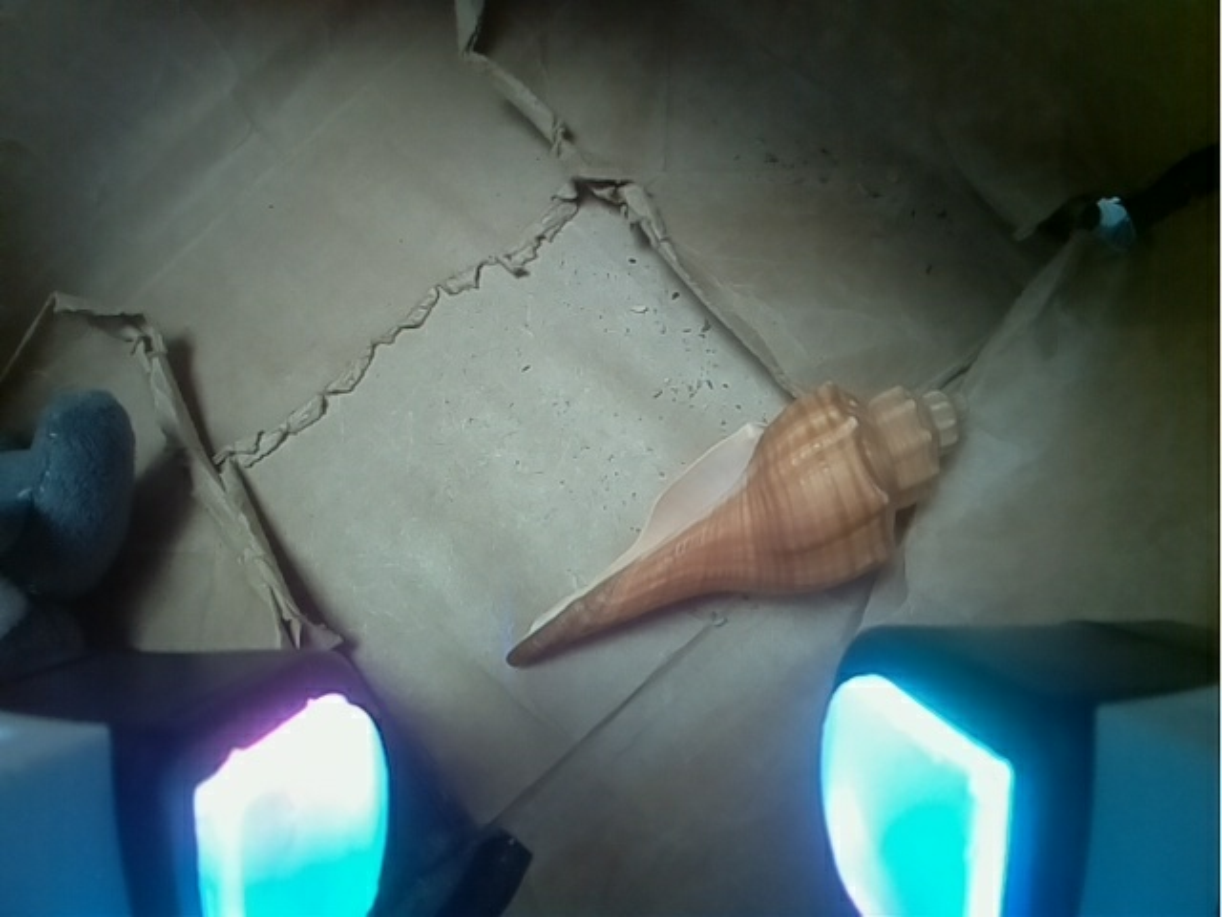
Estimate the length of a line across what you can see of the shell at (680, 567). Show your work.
Real size ≈ 9.0 cm
Opposite edges: (508, 660), (955, 419)
Size in pixels = √((955 - 508)² + (660 - 419)²) = 508 px
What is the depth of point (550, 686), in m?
0.12
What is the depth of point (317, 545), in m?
0.13
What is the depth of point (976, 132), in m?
0.12
